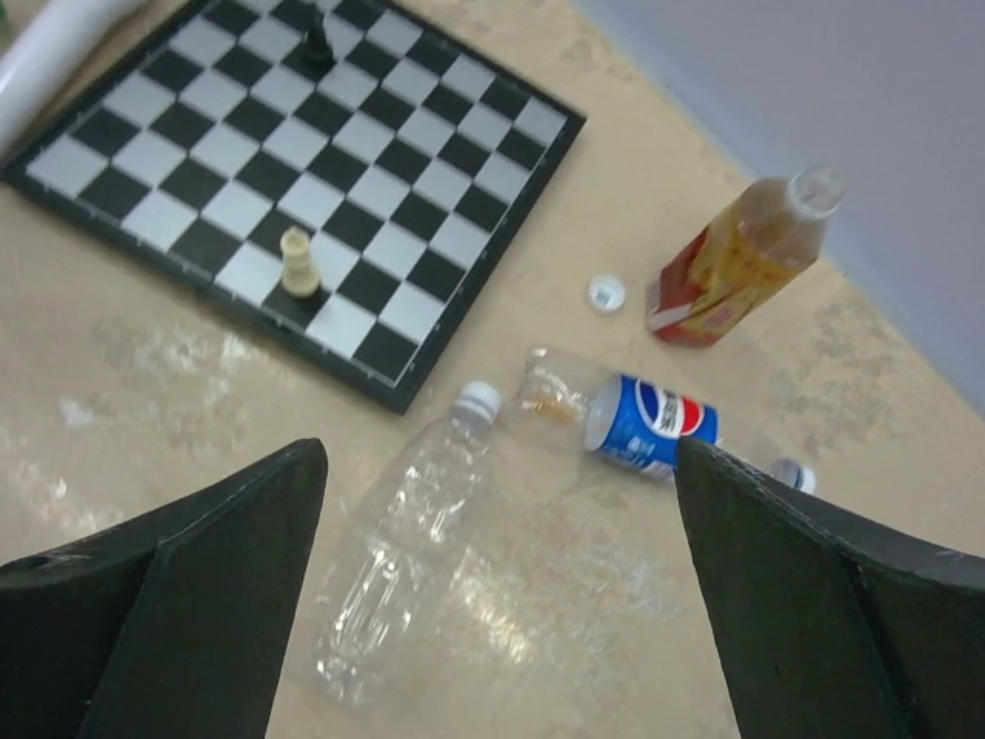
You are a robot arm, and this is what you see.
Numbering the items starting from the image's right edge, which gets number 1, the white cylinder located at column 46, row 54 or the white cap located at column 477, row 396?
the white cap
Which of the bottle located at column 764, row 239 or the white cylinder located at column 46, row 54 would a right-to-left scan of the image pass over second?
the white cylinder
Suppose someone rolled the white cap located at column 477, row 396 directly at the bottle located at column 764, row 239. Would it head toward the left or right of the photo?
right
